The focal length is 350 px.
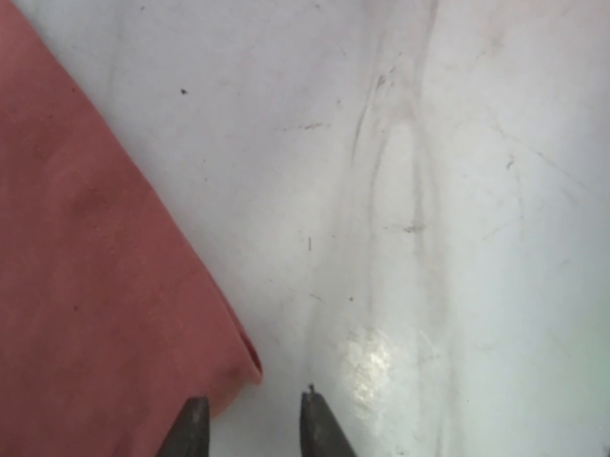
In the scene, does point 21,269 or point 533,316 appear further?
point 533,316

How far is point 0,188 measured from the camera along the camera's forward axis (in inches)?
4.17

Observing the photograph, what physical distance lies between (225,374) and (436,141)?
0.101 m

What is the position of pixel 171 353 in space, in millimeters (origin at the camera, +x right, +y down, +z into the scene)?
(-44, 38, 113)

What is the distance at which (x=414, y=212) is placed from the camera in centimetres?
12.5

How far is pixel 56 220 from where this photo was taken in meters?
0.109

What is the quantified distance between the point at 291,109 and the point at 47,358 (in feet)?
0.370

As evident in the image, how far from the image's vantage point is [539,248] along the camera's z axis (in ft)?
0.426

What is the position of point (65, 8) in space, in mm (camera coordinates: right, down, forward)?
(-86, -74, 113)

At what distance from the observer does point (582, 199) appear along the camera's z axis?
5.23 inches

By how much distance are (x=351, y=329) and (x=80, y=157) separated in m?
0.106

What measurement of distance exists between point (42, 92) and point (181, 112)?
0.161ft

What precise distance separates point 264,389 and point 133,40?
12.0cm

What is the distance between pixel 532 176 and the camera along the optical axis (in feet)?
0.431

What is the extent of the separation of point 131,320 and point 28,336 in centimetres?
3.4

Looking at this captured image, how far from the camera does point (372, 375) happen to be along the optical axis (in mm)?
121

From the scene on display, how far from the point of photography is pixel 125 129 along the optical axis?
0.372 feet

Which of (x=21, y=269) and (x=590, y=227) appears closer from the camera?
(x=21, y=269)

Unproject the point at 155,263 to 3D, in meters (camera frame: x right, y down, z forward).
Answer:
(-0.051, 0.011, 0.115)

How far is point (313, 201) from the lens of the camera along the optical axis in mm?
121
